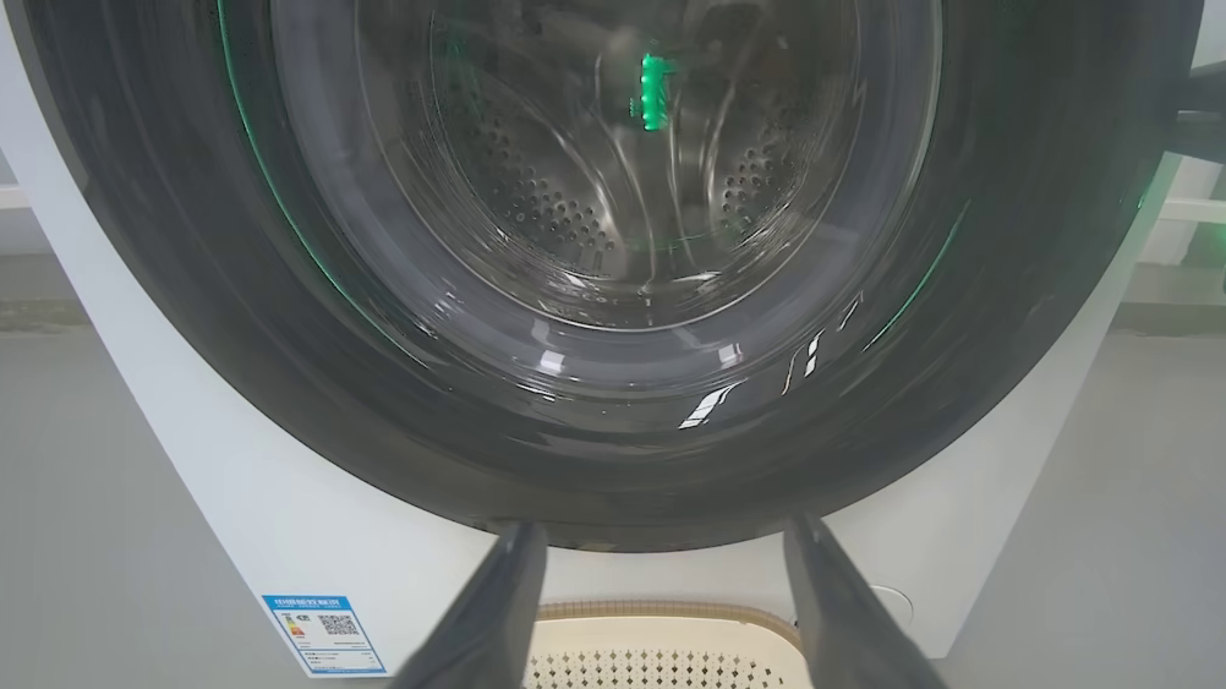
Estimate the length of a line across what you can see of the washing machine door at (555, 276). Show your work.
Actual size ≈ 45.8 cm
Edge pixels: (137, 276), (1099, 276)
Size in pixels = 1099 − 137 = 962 px
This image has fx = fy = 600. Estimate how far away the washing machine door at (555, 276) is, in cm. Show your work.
Distance = focal length × actual size / size in pixels = 600 × 45.8 / 962 = 28.6 cm
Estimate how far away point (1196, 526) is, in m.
0.73
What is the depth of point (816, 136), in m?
0.31
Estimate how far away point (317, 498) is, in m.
0.40
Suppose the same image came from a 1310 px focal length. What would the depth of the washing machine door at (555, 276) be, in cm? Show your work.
Distance = focal length × actual size / size in pixels = 1310 × 45.8 / 962 = 62.4 cm
